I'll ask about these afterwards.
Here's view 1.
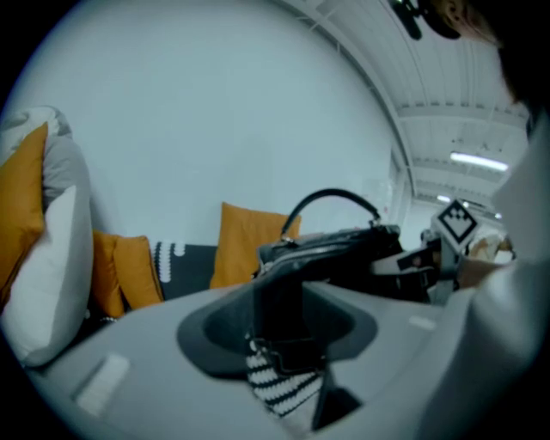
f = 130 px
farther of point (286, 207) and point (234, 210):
point (286, 207)
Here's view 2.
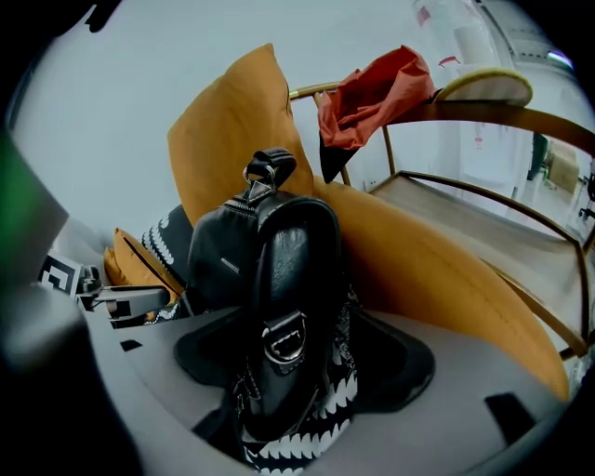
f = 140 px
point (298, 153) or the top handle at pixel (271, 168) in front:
the top handle at pixel (271, 168)
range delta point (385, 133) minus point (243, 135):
194 mm
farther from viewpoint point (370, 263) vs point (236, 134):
point (236, 134)
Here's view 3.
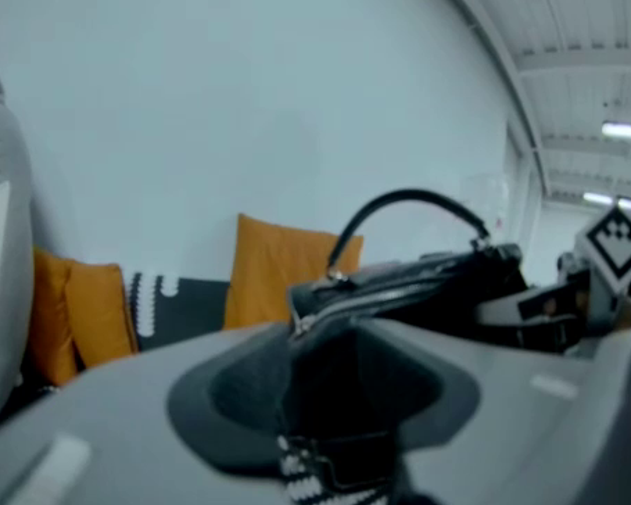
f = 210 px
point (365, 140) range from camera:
734 mm
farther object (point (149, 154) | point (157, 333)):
point (157, 333)
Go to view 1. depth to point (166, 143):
392 mm
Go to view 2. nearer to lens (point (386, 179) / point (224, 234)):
point (224, 234)
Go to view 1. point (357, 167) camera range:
1085 mm
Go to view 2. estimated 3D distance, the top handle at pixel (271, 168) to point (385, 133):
543 mm
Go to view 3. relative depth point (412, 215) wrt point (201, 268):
364 mm
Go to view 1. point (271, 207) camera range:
726 mm
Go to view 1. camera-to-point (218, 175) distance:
551 mm
